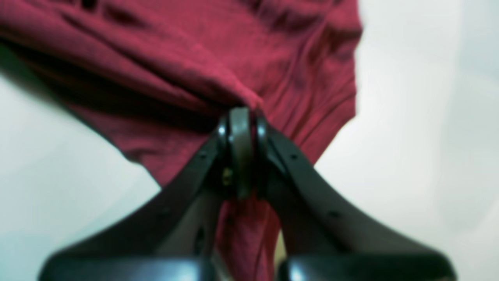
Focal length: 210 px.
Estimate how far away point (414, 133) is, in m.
0.19
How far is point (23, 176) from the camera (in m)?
0.13
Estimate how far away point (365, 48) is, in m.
0.19
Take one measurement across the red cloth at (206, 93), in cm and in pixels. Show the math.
Real size ≈ 21.6 cm
Opposite edges: (56, 93), (355, 93)
Size in pixels = 355 - 56 = 299 px
